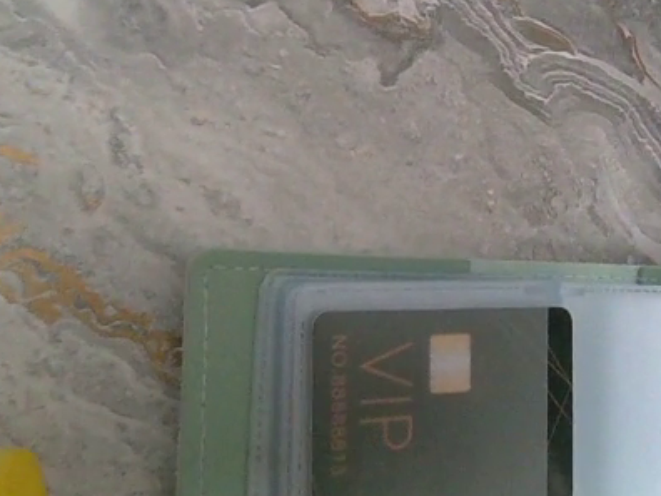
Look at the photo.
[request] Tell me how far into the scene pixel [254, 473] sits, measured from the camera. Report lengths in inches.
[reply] In camera coordinates, pixel [254, 473] has a depth of 4.7 in.
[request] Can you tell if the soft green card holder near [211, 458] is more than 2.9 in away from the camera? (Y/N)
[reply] Y
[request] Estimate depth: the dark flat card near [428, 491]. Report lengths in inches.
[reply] The dark flat card near [428, 491] lies at roughly 4.7 in from the camera.
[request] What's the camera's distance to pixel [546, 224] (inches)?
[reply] The distance from the camera to pixel [546, 224] is 5.8 in.
